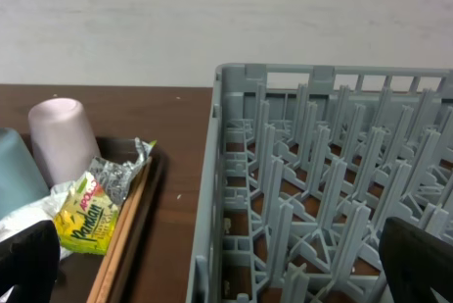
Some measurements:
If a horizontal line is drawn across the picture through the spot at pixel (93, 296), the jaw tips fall above it.
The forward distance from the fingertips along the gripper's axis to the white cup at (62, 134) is 22.4 cm.
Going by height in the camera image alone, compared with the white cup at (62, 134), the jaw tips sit lower.
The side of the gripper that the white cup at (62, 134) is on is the left.
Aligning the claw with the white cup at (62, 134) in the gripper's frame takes 16.5 cm left and 7.0 cm down.
